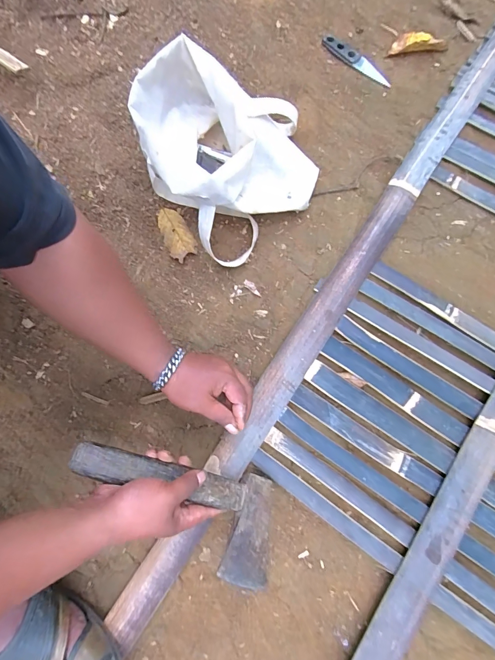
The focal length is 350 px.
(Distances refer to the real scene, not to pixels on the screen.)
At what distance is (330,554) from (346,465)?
12.0cm

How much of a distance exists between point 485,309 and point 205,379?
1.505ft

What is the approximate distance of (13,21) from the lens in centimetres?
62.6

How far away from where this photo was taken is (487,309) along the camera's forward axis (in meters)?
0.556

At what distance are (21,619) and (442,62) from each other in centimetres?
108.4

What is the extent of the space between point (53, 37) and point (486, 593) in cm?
110.4

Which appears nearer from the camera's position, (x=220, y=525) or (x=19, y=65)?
(x=220, y=525)

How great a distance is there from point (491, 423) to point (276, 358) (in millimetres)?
311

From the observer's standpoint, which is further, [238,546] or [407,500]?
[407,500]

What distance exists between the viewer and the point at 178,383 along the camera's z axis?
42.9cm

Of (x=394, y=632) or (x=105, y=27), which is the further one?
(x=105, y=27)

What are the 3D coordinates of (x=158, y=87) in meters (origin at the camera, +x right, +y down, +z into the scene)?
(-0.137, -0.371, 0.535)

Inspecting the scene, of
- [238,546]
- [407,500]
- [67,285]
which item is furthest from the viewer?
[407,500]

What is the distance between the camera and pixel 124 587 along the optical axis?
453mm

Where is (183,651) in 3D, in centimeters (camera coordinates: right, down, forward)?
(-8.3, 41.8, 45.5)

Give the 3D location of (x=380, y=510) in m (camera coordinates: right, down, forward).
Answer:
(0.183, 0.248, 0.480)

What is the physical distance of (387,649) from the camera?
424mm

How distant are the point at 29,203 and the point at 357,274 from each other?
437 millimetres

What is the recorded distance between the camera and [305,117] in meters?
0.620

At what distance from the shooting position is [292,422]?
1.665 feet

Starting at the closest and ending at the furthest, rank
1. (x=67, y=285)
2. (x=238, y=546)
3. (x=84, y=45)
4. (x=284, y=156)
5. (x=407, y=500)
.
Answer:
(x=67, y=285) < (x=238, y=546) < (x=407, y=500) < (x=284, y=156) < (x=84, y=45)

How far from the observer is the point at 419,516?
1.558 feet

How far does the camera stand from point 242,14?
66.3cm
